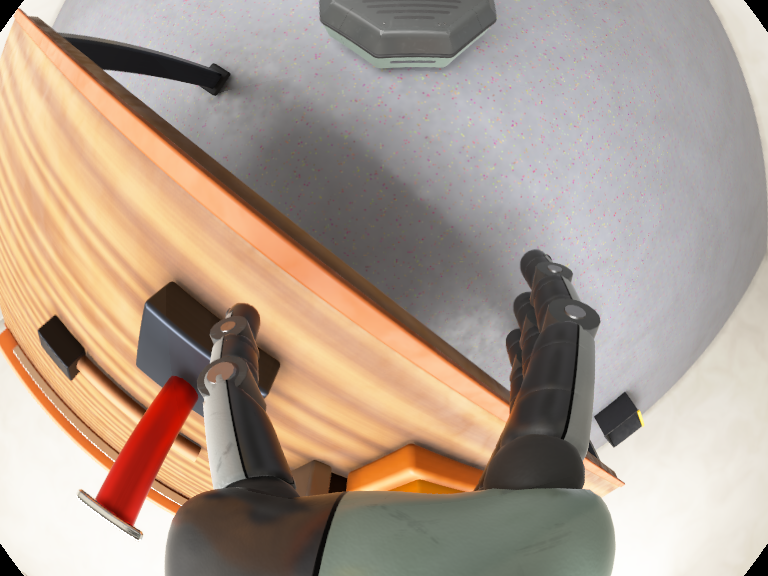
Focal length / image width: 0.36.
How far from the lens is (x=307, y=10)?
24.53 inches

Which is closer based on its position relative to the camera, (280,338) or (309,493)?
(280,338)

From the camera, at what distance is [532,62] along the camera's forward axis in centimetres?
69.4

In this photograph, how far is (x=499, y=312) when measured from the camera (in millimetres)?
1191

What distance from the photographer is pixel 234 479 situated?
0.05 m

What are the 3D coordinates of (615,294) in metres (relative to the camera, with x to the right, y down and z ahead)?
(1.253, 0.035, 1.139)

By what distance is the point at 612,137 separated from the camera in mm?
788

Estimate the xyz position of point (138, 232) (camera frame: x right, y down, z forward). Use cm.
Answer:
(-20.5, -4.6, 16.5)

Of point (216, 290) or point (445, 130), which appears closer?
point (216, 290)

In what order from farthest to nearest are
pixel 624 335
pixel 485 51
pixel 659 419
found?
1. pixel 659 419
2. pixel 624 335
3. pixel 485 51

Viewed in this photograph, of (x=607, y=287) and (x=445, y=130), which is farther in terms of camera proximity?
(x=607, y=287)

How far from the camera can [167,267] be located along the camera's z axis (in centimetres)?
18.0

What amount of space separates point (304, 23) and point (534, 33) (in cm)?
86.5

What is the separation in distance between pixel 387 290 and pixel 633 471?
9.902 ft

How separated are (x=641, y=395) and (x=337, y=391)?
287.4 cm

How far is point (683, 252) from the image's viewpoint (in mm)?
996

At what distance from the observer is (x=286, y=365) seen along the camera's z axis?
0.22 metres

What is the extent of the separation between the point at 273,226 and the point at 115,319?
0.818 ft

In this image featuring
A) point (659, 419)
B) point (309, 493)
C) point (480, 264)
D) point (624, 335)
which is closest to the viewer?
point (309, 493)

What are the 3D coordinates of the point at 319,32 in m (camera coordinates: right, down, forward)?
(-0.230, -0.911, 0.675)

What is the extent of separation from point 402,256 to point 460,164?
1.367 feet

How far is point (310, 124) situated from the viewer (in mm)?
846

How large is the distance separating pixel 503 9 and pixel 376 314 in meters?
1.23
